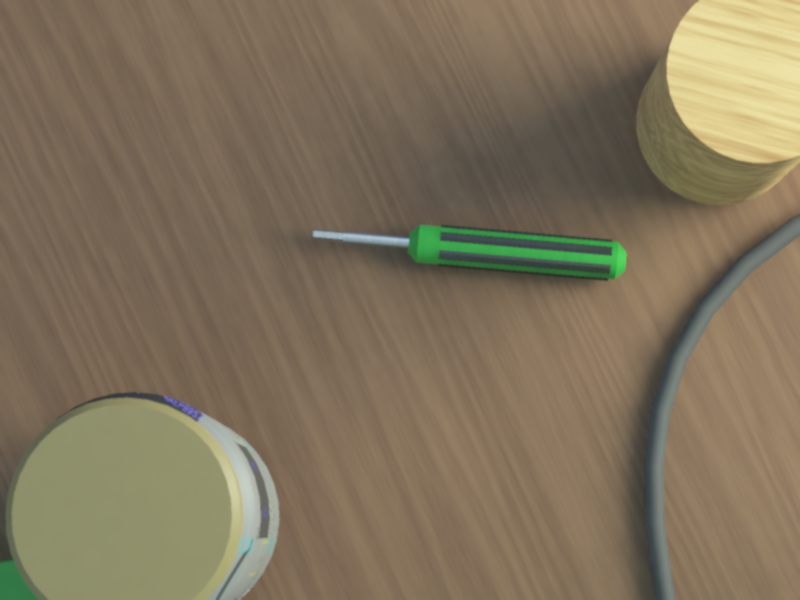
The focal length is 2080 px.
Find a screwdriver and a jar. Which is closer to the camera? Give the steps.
Screwdriver: at (500, 250), depth ≈ 67.4 cm
Jar: at (140, 505), depth ≈ 54.2 cm
Depths: 54.2 < 67.4
Closer: jar
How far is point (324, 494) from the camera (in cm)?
67.8
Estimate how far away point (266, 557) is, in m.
0.644
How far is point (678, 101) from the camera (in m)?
0.610
